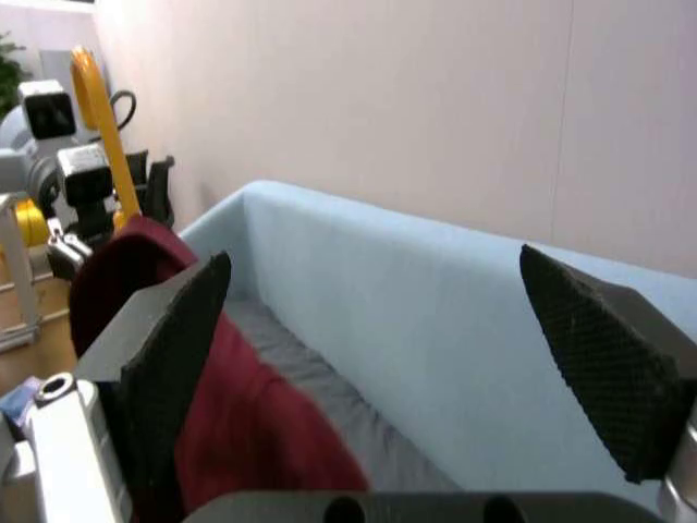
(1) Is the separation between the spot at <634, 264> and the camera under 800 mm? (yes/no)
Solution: yes
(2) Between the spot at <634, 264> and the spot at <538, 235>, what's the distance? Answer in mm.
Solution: about 150 mm
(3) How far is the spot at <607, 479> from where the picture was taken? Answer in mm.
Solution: about 505 mm
